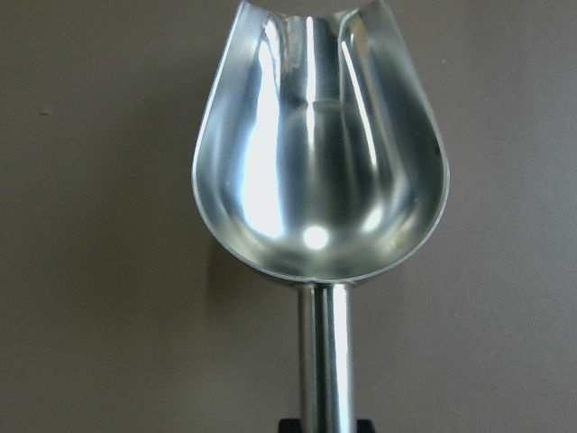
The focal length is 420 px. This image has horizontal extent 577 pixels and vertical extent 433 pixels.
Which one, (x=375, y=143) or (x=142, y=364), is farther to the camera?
(x=142, y=364)

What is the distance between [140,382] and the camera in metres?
0.19

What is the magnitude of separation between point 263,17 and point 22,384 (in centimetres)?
20.4

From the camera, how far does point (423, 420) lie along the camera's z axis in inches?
7.26

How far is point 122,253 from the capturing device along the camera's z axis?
208mm

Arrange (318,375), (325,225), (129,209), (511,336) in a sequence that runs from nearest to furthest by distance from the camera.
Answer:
(318,375)
(325,225)
(511,336)
(129,209)

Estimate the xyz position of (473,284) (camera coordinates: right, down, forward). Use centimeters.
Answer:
(8.7, 3.3, 19.6)

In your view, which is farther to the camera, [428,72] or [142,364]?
[428,72]

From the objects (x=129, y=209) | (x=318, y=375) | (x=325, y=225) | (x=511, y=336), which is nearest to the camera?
(x=318, y=375)

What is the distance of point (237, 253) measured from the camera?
0.15 m

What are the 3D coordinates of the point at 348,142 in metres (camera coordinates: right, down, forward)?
(0.025, -0.031, 0.176)

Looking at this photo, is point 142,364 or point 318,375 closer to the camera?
point 318,375

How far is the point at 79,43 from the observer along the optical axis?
0.24m

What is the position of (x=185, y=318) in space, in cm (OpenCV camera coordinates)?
(-5.0, 5.0, 20.0)

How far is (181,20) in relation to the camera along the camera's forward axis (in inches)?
9.30

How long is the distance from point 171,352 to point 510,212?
176mm

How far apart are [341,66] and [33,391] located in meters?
0.21

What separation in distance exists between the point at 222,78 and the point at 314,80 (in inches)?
1.57

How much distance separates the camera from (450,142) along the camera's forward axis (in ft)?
0.70

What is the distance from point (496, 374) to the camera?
18.7 centimetres

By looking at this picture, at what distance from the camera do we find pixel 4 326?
0.666 ft

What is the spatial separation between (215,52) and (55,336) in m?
0.17

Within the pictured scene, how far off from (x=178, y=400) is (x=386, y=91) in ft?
0.54
